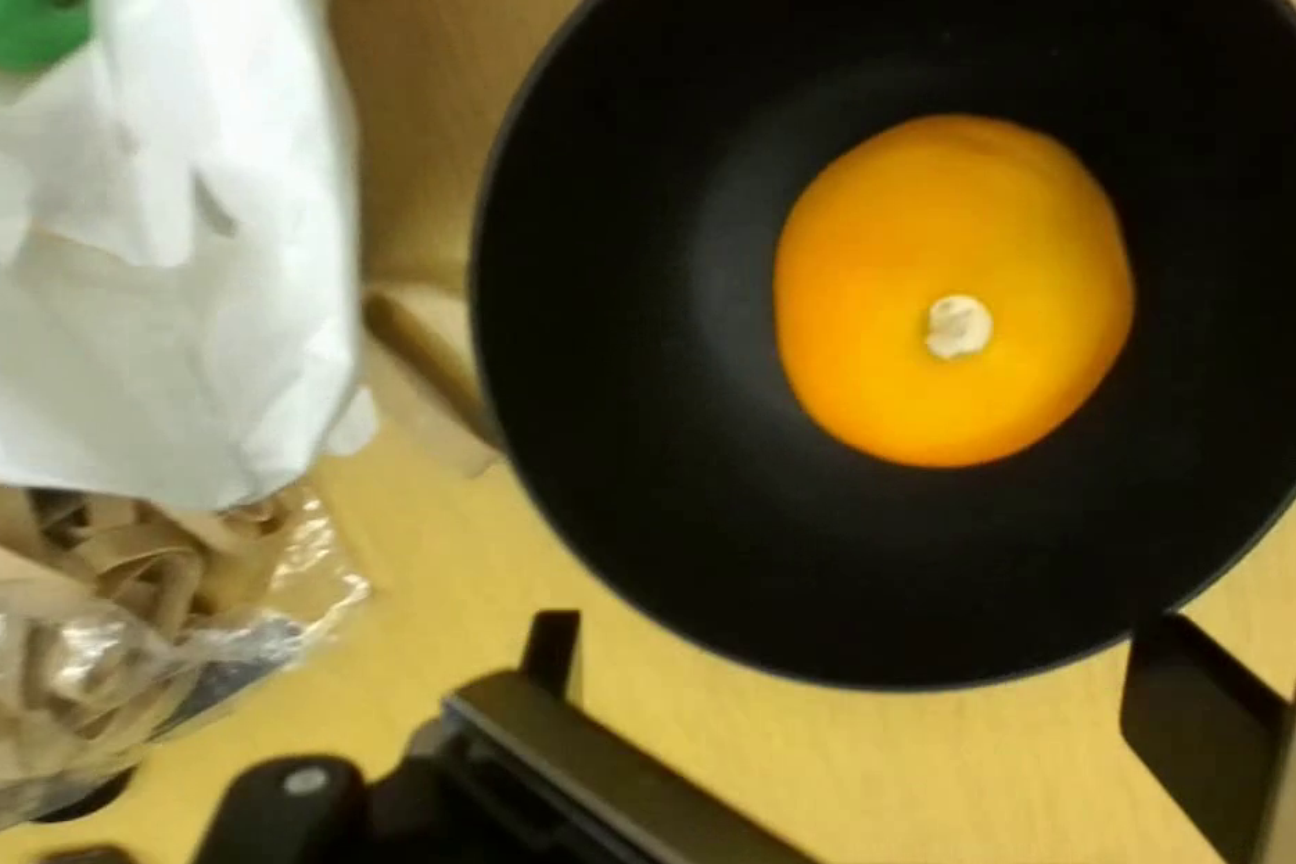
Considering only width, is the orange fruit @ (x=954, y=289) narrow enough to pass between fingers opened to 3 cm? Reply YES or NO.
NO.
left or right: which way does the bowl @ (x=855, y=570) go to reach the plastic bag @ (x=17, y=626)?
Left.
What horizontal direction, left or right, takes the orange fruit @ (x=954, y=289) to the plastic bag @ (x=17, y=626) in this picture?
Left.
